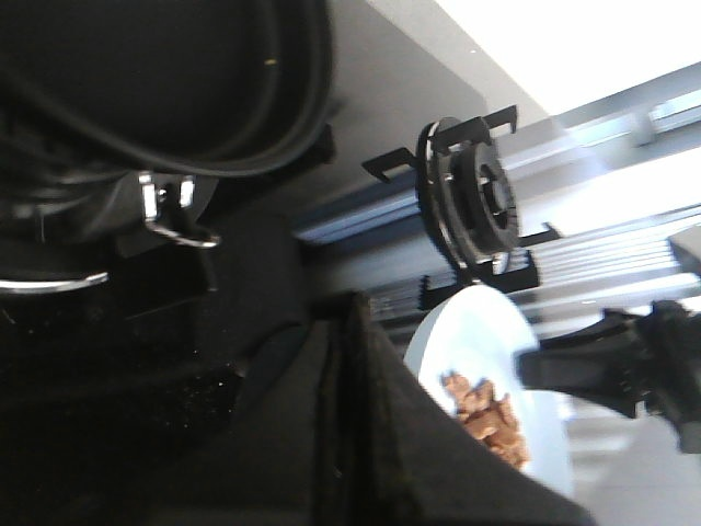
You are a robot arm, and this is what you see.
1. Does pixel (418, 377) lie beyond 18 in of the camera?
nope
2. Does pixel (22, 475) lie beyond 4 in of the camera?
yep
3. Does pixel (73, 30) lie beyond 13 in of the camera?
nope
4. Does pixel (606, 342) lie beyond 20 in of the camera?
nope
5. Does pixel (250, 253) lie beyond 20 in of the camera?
nope
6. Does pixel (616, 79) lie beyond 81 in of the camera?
nope
